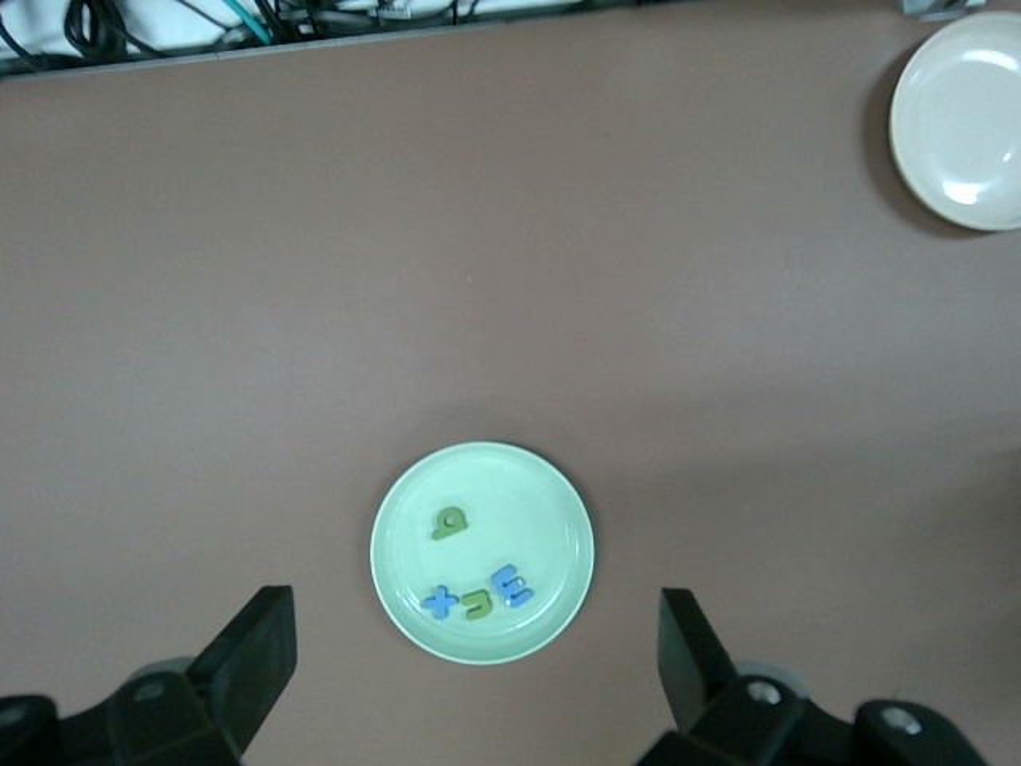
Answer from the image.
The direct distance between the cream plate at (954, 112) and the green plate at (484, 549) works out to 24 inches.
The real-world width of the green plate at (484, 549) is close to 8 inches.
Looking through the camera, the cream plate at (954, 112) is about 23 inches away.
